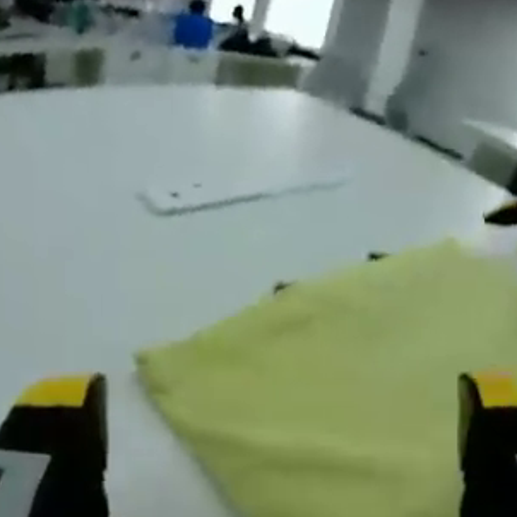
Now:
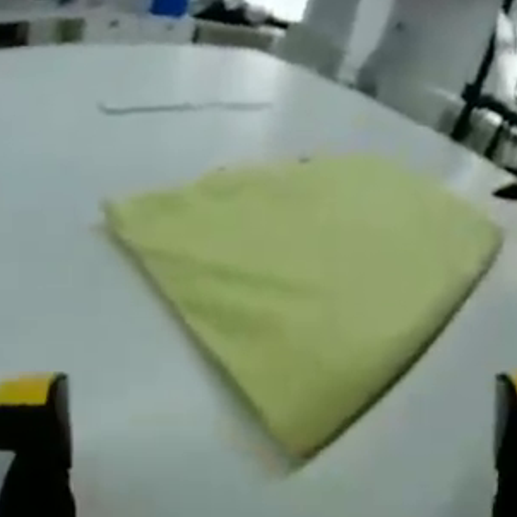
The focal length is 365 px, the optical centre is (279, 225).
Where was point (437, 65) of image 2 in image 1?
[463, 92]
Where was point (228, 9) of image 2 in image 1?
[252, 39]
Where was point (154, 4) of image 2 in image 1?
[176, 33]
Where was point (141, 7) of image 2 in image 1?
[161, 36]
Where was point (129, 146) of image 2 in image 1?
[206, 290]
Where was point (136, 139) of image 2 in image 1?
[211, 273]
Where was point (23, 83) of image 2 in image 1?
[36, 152]
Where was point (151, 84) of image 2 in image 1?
[203, 156]
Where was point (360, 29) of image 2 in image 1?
[385, 57]
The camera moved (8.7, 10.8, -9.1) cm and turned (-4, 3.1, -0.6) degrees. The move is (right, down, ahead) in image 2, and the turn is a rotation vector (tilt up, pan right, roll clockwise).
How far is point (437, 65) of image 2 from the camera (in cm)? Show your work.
Same point in image 1: (463, 92)
Lens distortion: too large to triangulate
Estimated depth ≈ 407.0 cm
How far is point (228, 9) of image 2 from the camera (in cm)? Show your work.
Same point in image 1: (252, 39)
Lens distortion: too large to triangulate
Estimated depth ≈ 241.0 cm
